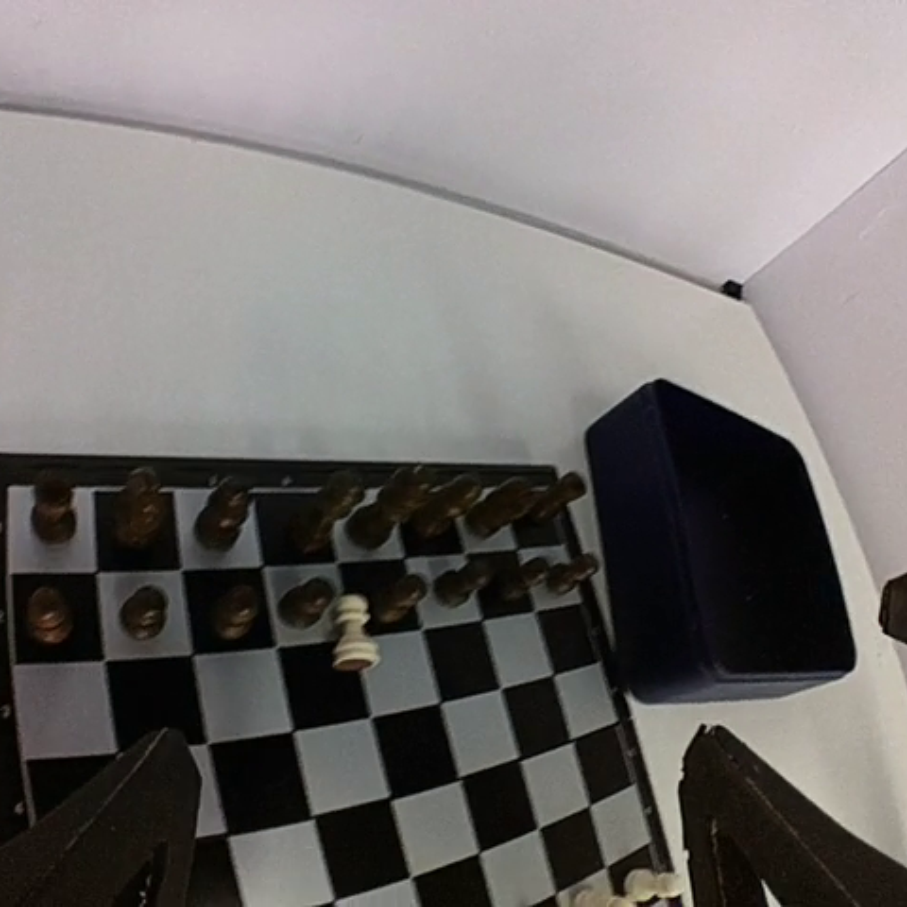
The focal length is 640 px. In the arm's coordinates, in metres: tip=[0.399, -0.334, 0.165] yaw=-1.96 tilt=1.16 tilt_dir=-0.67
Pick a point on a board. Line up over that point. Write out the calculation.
Board: at (465, 773)
Spot straight below the gripper: (222, 802)
Error right in the picture ≈ 0.095 m
Error up in the picture ≈ 0.021 m
Picture right, in the arm's axes = (cos(yaw), sin(yaw)) = (cos(-1.96), sin(-1.96)) = (-0.379, -0.925)
Picture up, in the arm's axes = (-sin(yaw), cos(yaw)) = (0.925, -0.379)
Move = error right × picture right + error up × picture up = 0.095 × (-0.379, -0.925) + 0.021 × (0.925, -0.379) = (-0.017, -0.096) m
Target = tip + move = (0.399, -0.334) + (-0.017, -0.096) = (0.382, -0.430) m
Distance to move = √((-0.017)² + (-0.096)²) = 0.097 m
Lined up before the move (within 0.02 m)? 0.097 ≥ 0.02, so no
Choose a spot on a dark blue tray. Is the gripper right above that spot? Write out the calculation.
Dark blue tray: at (722, 571)
Spot straight below the gripper: (222, 802)
Error right in the picture ≈ 0.315 m
Error up in the picture ≈ 0.162 m
Picture right, in the arm's axes = (cos(yaw), sin(yaw)) = (cos(-1.96), sin(-1.96)) = (-0.379, -0.925)
Picture up, in the arm's axes = (-sin(yaw), cos(yaw)) = (0.925, -0.379)
Move = error right × picture right + error up × picture up = 0.315 × (-0.379, -0.925) + 0.162 × (0.925, -0.379) = (0.030, -0.353) m
Target = tip + move = (0.399, -0.334) + (0.030, -0.353) = (0.429, -0.687) m
Distance to move = √(0.030² + (-0.353)²) = 0.354 m
Lined up (within 0.02 m)? 0.354 ≥ 0.02, so no
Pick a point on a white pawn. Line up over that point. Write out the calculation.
White pawn: at (356, 652)
Spot straight below the gripper: (222, 802)
Error right in the picture ≈ 0.039 m
Error up in the picture ≈ 0.059 m
Picture right, in the arm's axes = (cos(yaw), sin(yaw)) = (cos(-1.96), sin(-1.96)) = (-0.379, -0.925)
Picture up, in the arm's axes = (-sin(yaw), cos(yaw)) = (0.925, -0.379)
Move = error right × picture right + error up × picture up = 0.039 × (-0.379, -0.925) + 0.059 × (0.925, -0.379) = (0.040, -0.058) m
Target = tip + move = (0.399, -0.334) + (0.040, -0.058) = (0.439, -0.392) m
Distance to move = √(0.040² + (-0.058)²) = 0.070 m
Lined up before the move (within 0.02 m)? 0.070 ≥ 0.02, so no
